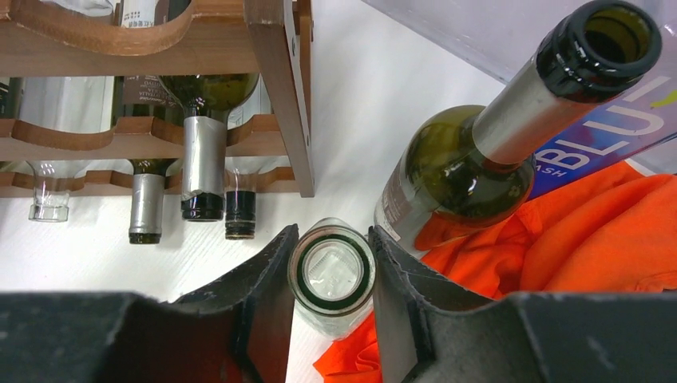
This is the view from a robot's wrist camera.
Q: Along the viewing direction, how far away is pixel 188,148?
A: about 23.3 cm
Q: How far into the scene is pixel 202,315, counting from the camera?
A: about 4.2 cm
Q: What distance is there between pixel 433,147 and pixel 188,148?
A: about 16.0 cm
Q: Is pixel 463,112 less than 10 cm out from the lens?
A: no
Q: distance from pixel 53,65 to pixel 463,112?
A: about 20.3 cm
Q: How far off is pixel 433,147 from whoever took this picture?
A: about 19.4 cm
